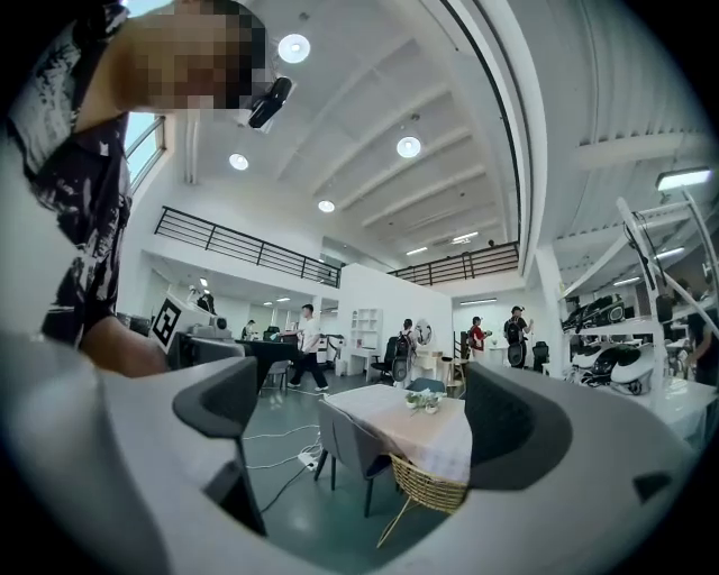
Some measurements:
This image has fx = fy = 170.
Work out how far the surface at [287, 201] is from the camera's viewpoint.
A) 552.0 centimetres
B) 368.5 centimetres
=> A)
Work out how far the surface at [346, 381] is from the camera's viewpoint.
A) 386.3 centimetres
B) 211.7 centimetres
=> A)
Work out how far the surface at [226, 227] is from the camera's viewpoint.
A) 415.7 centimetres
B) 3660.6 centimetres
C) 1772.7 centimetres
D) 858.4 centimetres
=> A)
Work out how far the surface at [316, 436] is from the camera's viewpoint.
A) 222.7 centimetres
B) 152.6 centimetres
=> B)
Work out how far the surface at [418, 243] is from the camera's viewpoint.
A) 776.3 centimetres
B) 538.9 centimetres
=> A)
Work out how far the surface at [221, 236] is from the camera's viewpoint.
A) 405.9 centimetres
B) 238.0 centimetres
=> A)
